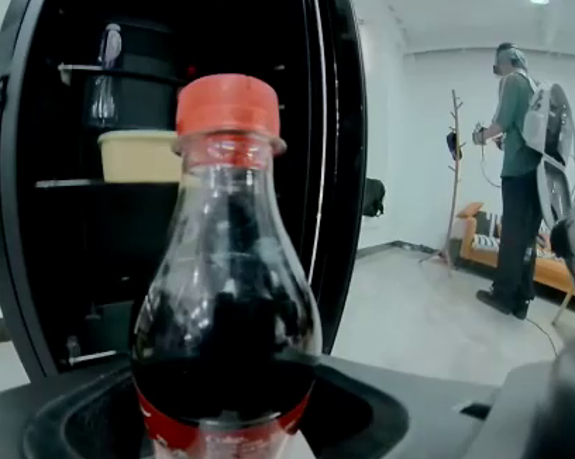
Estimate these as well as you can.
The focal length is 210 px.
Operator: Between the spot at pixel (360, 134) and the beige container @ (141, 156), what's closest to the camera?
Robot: beige container @ (141, 156)
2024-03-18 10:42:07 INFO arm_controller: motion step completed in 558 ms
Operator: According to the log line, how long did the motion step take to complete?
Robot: The motion step took 558 ms to complete.
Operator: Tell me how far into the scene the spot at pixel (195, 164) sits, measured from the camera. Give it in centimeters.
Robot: 8.0
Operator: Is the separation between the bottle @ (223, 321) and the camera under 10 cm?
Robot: Yes.
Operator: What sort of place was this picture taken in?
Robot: It was taken indoors, in a room with white walls and a pale floor.
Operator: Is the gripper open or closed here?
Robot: I can't tell for certain, because the gripper's jaws aren't clearly visible in this view.
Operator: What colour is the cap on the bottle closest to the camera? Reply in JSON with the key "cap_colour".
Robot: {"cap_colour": "red"}
